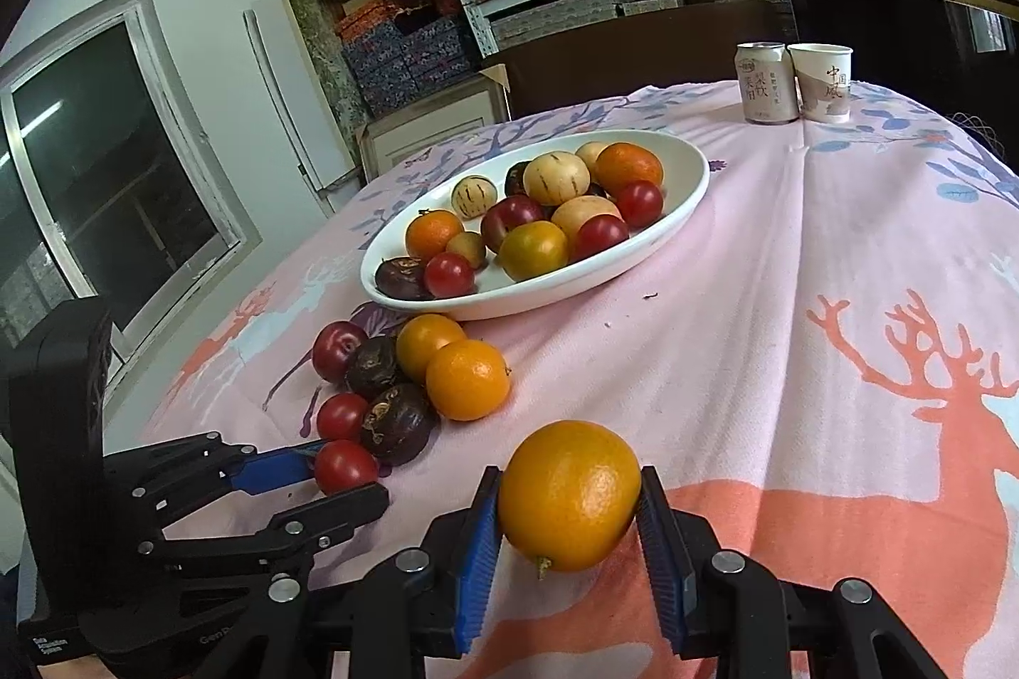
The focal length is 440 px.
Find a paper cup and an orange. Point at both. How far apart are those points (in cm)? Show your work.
Paper cup: at (820, 65), depth ≈ 30.8 cm
Orange: at (571, 482), depth ≈ 10.2 cm
Difference in the image plane ≈ 41.4 cm
Depth difference = 30.8 - 10.2 = 20.6 cm
Total distance = sqrt(difference in the image plane^2 + depth difference^2) = sqrt(41.4^2 + 20.6^2) = 46.2 cm
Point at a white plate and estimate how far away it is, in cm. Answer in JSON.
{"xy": [499, 296], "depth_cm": 20.2}
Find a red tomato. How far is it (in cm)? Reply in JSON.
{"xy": [341, 466], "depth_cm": 16.6}
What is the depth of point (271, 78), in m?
1.00
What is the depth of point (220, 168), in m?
0.95
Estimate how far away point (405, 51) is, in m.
1.20
